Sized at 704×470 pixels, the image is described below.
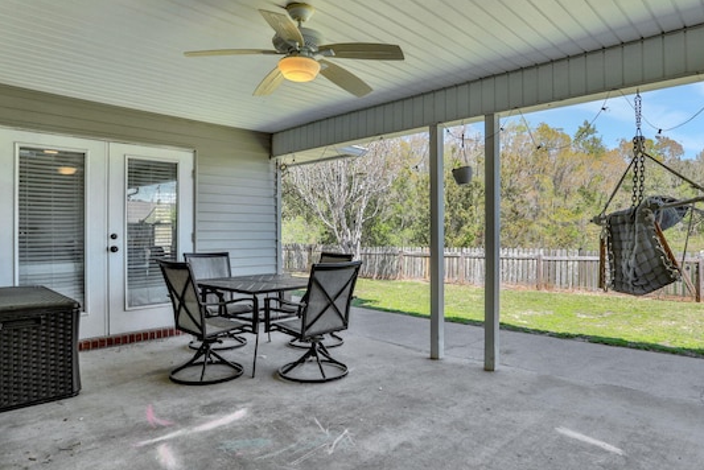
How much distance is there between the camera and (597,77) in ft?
10.3

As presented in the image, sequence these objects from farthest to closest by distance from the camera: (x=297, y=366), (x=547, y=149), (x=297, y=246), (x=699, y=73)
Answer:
(x=297, y=246) > (x=547, y=149) > (x=297, y=366) > (x=699, y=73)

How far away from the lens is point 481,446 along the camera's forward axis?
238 cm

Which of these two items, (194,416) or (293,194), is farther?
(293,194)

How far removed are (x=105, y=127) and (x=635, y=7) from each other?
16.1 ft

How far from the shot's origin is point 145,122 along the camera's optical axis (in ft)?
16.7

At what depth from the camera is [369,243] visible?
10994 mm

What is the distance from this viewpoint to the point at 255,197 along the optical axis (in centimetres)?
605

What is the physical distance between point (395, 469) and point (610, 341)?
12.1 feet

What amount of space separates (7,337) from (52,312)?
10.7 inches

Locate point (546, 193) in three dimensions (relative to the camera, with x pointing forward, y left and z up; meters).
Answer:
(8.63, -3.95, 0.84)

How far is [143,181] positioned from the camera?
5116mm

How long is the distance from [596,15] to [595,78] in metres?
0.64

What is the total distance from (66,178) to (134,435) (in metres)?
3.11

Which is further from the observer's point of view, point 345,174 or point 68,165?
point 345,174

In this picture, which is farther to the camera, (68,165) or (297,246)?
(297,246)

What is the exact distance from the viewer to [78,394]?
10.9 ft

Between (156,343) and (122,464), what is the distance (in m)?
2.82

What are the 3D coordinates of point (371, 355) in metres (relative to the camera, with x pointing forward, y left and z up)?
(4.31, -0.20, -1.20)

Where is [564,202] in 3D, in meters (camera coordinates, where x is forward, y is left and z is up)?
(8.36, -4.20, 0.64)

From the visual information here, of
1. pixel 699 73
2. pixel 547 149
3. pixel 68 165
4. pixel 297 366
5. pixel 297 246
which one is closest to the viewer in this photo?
pixel 699 73

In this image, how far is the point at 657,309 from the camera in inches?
235

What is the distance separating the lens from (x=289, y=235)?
12376mm
